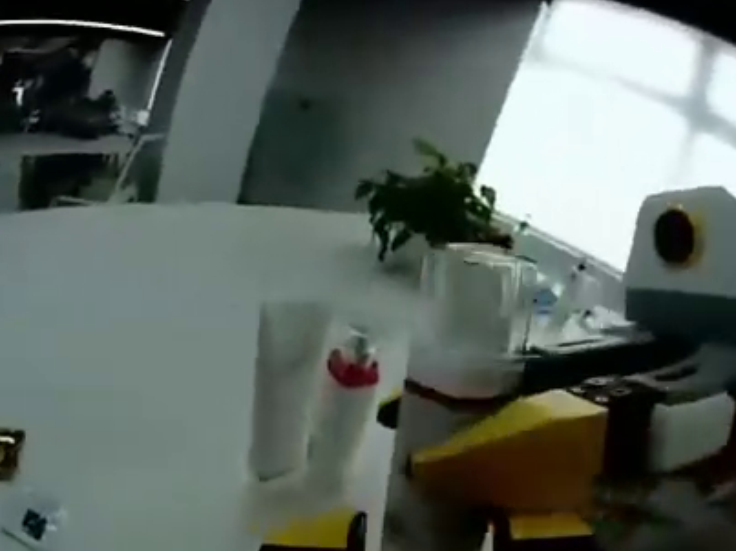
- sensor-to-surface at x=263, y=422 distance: 0.26 m
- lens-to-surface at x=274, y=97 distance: 3.52 m
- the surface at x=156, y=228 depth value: 0.85 m
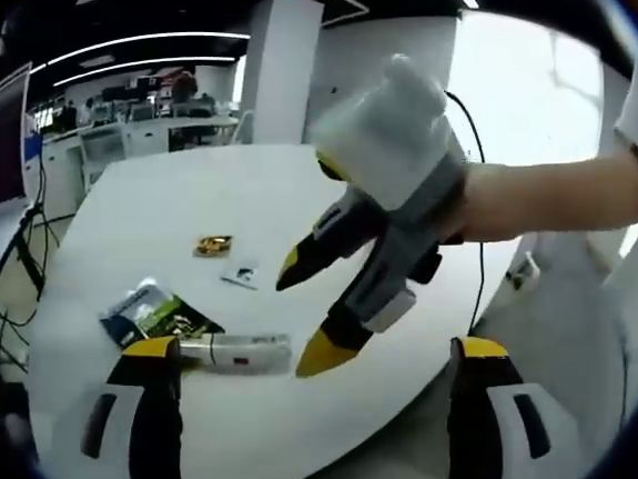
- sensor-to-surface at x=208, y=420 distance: 0.15 m
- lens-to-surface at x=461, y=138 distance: 2.01 m
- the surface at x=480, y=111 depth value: 1.72 m
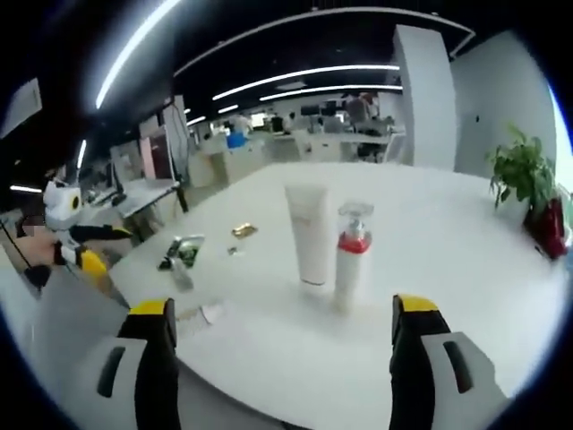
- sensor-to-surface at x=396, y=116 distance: 3.58 m
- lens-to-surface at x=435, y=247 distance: 0.34 m
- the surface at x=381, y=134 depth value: 2.49 m
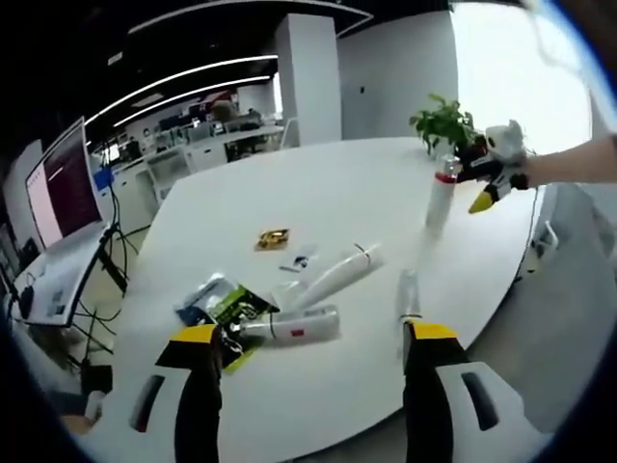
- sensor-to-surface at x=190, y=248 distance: 0.41 m
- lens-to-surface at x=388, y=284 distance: 0.30 m
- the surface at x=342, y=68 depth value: 2.88 m
